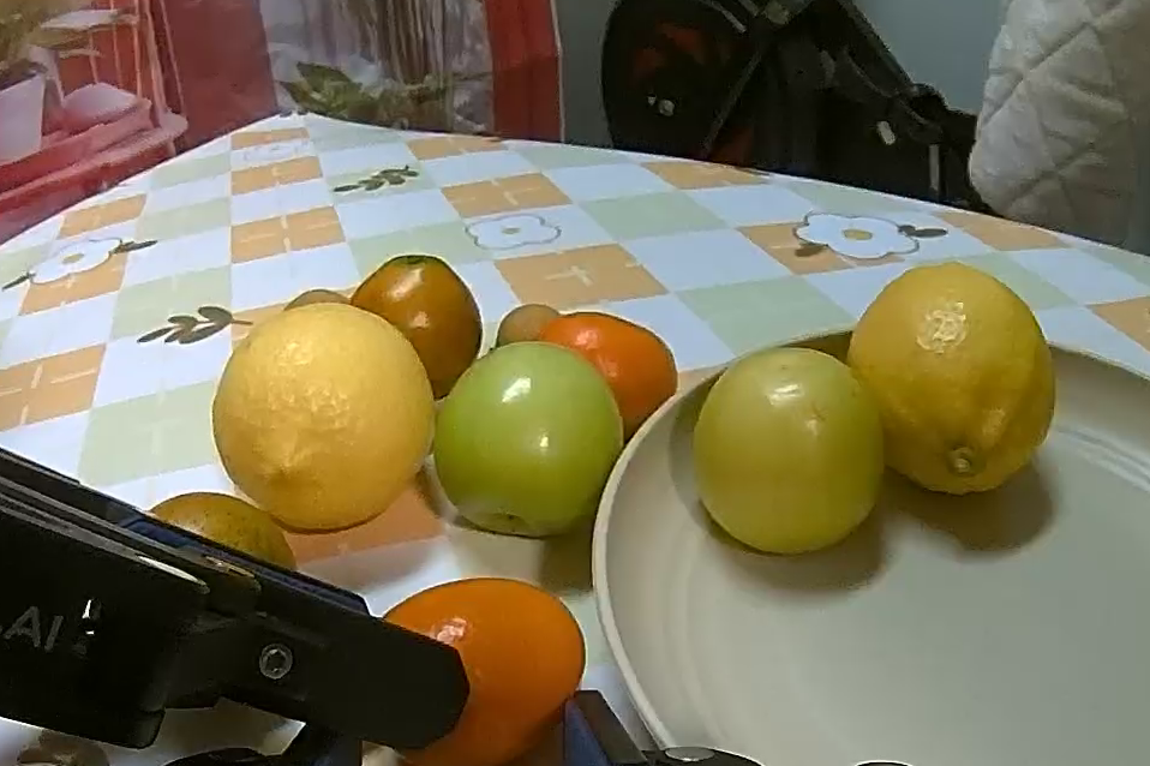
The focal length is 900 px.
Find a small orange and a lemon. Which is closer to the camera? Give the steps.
Small orange: at (517, 642), depth ~ 15.3 cm
Lemon: at (324, 405), depth ~ 20.3 cm
Compare the depths: 15.3 < 20.3
Answer: small orange
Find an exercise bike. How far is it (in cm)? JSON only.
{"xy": [738, 52], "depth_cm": 106.2}
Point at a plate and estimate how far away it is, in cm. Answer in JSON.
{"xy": [1138, 648], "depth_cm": 16.0}
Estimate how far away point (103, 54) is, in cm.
82.5
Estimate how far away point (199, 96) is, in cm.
90.6
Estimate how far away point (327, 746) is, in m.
0.124
